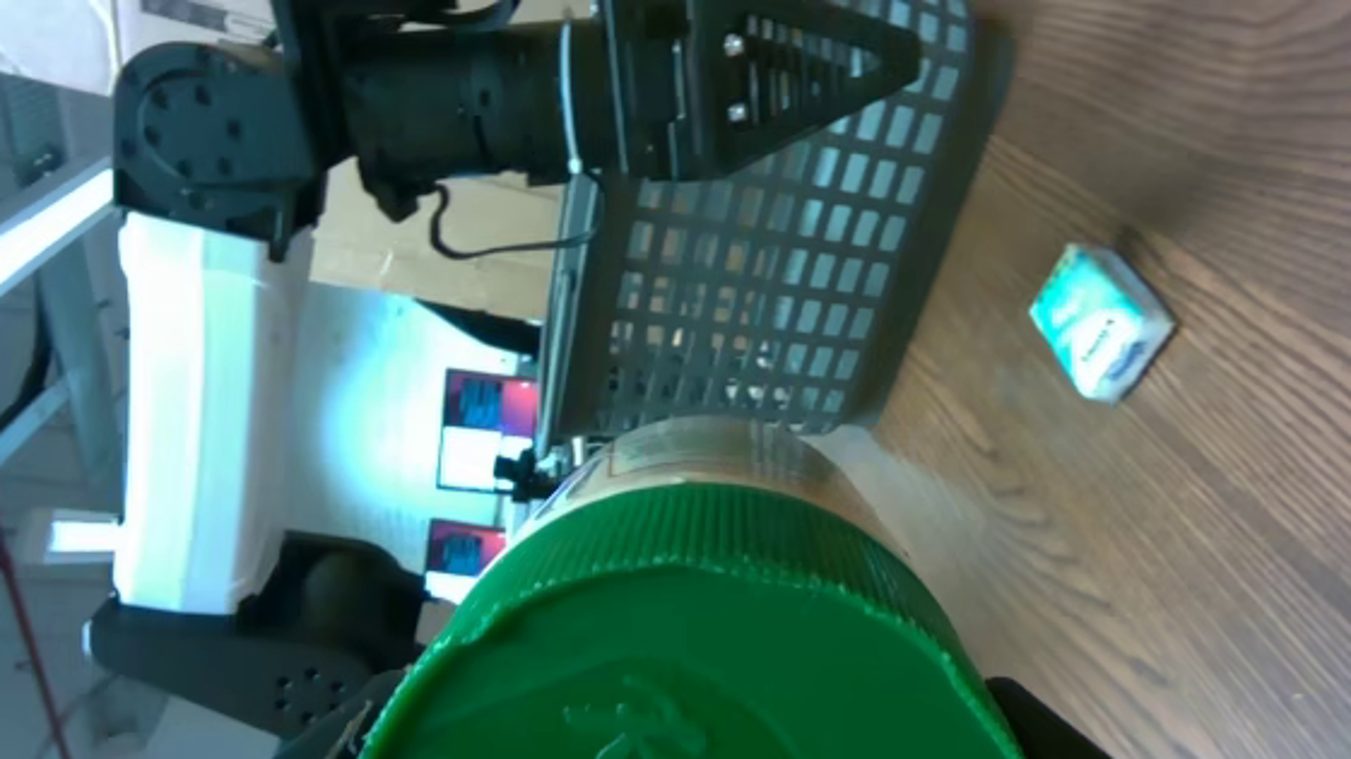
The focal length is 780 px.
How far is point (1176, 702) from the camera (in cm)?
35.1
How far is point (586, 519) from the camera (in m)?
0.08
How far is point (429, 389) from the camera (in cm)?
352.0
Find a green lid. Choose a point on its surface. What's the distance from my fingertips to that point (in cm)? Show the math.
Where the fingertips would meet: pixel (716, 717), depth ~ 9.5 cm
Green lid: pixel (689, 697), depth ~ 7.0 cm
Ahead = object depth - fingertip depth = 7.0 - 9.5 = -2.5 cm
Right of the fingertips ~ -0.2 cm
Down from the fingertips ~ -1.1 cm
Straight-line distance = sqrt(ahead**2 + right**2 + down**2) = sqrt((-2.5)**2 + (-0.2)**2 + (-1.1)**2) = 2.7 cm
